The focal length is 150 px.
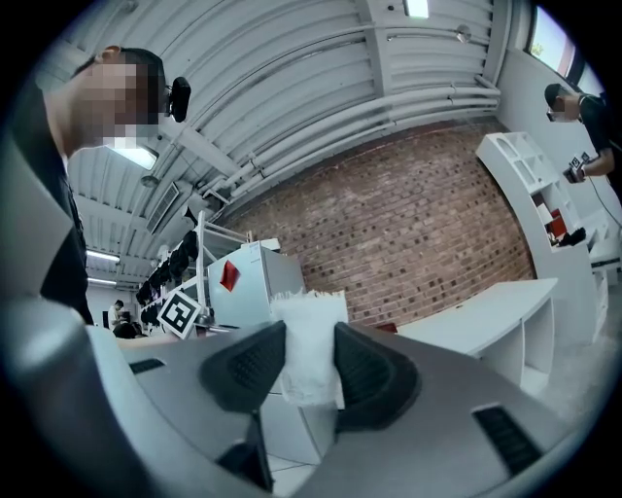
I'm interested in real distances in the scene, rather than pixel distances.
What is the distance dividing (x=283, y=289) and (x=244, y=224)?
125.5cm

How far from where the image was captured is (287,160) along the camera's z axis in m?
1.386

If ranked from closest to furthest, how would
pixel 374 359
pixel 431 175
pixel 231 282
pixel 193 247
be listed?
1. pixel 374 359
2. pixel 231 282
3. pixel 193 247
4. pixel 431 175

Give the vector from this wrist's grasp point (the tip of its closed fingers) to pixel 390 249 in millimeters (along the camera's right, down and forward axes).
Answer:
(630, -59, 996)

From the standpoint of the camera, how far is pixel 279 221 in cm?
155.7

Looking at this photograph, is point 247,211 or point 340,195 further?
point 247,211

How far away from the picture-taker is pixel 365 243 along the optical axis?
1.183 m

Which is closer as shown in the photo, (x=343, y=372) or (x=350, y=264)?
(x=343, y=372)

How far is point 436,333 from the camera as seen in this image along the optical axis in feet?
1.997

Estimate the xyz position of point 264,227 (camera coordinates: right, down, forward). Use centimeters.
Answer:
(-55.7, -26.6, 161.9)

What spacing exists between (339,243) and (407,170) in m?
0.990

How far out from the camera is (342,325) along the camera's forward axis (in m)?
0.095

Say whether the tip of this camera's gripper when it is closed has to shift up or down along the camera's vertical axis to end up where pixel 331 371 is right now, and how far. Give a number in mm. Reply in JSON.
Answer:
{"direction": "down", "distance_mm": 40}

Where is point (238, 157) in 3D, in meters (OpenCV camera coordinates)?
(-0.943, -1.178, 1.545)

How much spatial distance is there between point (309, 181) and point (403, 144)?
113.4 cm

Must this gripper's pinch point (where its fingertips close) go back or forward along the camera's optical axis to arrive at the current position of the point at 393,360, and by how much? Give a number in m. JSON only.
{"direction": "back", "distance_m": 0.059}

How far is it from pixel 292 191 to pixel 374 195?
89.7 centimetres

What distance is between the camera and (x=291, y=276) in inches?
41.55

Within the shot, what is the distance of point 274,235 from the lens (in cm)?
154.0

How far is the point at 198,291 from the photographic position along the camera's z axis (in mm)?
848

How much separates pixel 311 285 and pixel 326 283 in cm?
13.6

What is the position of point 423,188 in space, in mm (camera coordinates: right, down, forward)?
(997, -563, 1083)

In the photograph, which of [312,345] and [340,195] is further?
[340,195]

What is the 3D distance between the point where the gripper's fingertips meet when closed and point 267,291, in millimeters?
683

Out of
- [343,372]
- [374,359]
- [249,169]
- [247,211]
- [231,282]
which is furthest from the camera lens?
[247,211]

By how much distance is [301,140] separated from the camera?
47.48 inches

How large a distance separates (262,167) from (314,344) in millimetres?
1781
